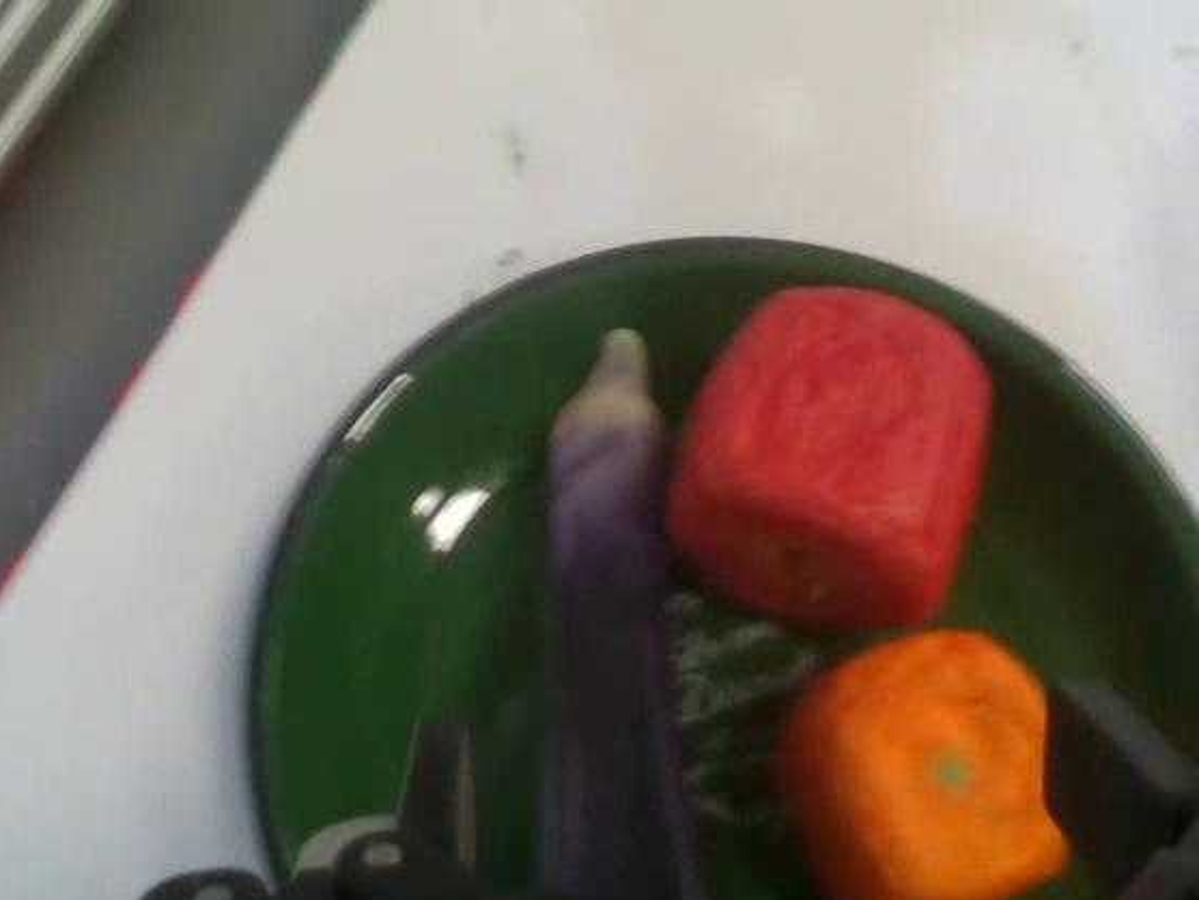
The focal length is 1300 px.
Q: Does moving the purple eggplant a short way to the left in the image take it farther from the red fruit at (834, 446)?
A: Yes.
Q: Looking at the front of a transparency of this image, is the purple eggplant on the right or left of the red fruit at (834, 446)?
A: Left.
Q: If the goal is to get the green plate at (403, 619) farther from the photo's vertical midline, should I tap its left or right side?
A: Right.
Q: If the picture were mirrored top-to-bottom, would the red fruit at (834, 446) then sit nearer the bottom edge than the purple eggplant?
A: Yes.
